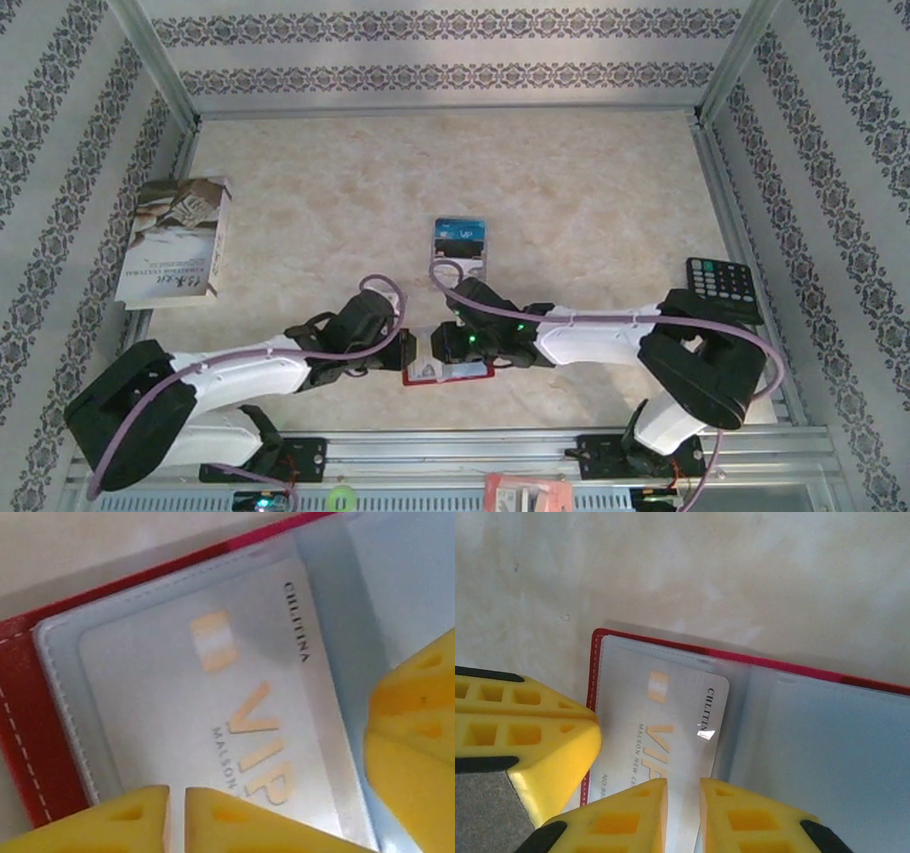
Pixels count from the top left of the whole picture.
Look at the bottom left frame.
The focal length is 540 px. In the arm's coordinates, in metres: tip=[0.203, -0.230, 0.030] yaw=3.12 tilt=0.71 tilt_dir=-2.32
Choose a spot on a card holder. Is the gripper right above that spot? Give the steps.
Card holder: at (5, 710)
Spot straight below the gripper: (134, 790)
Offset right in the image ≈ -0.027 m
Offset up in the image ≈ 0.018 m
Image right, in the arm's axes = (cos(yaw), sin(yaw)) = (cos(3.12), sin(3.12)) = (-1.000, 0.022)
Image up, in the arm's axes = (-sin(yaw), cos(yaw)) = (-0.022, -1.000)
Move = offset right × image right + offset up × image up = -0.027 × (-1.000, 0.022) + 0.018 × (-0.022, -1.000) = (0.027, -0.019) m
New position = tip + move = (0.203, -0.230) + (0.027, -0.019) = (0.230, -0.249) m
Length of the move = √(0.027² + (-0.019)²) = 0.033 m
Lined up (within 0.02 m)? 0.033 ≥ 0.02, so no
